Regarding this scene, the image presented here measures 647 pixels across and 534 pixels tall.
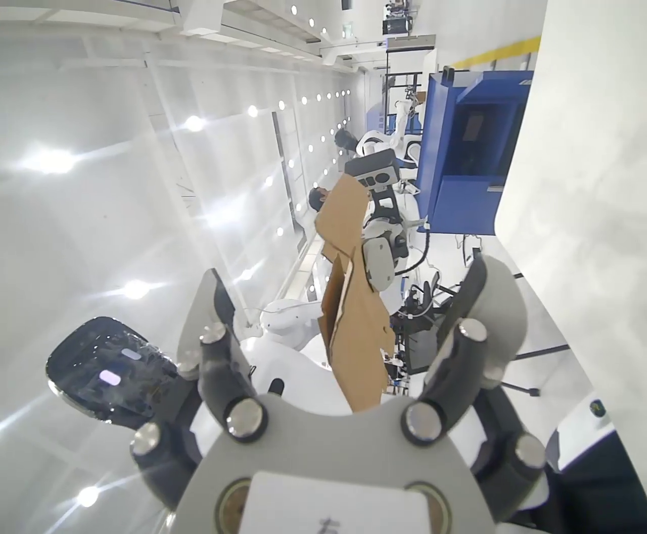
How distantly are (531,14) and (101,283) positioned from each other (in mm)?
5313

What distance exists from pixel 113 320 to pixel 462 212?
48.69 inches

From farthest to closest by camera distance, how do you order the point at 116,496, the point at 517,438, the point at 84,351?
the point at 116,496
the point at 84,351
the point at 517,438

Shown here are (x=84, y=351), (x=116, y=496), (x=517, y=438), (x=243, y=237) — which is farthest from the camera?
(x=243, y=237)

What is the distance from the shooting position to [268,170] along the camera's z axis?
5817 mm

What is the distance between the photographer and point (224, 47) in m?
4.58

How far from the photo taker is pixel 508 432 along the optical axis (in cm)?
6.6

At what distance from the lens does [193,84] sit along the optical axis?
4132 millimetres

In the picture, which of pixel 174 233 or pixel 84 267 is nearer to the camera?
pixel 84 267

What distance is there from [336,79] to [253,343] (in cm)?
879.0

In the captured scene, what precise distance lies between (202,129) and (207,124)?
0.17 meters

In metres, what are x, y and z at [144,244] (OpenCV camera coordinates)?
(-2.831, -0.156, 3.564)

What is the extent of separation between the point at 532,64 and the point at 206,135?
186.69 inches

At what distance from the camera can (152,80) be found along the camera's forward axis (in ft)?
11.66

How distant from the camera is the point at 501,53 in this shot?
2.07m

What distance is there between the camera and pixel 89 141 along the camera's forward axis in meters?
2.94

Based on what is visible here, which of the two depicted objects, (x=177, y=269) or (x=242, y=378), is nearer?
(x=242, y=378)

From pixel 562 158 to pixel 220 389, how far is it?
2.012ft

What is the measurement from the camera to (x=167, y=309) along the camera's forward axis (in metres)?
3.86

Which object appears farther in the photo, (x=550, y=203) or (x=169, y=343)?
(x=169, y=343)

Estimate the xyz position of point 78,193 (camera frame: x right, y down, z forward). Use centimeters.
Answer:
(-324.9, -78.2, 285.9)

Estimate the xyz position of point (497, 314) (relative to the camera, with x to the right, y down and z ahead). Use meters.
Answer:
(0.056, 0.020, 0.079)
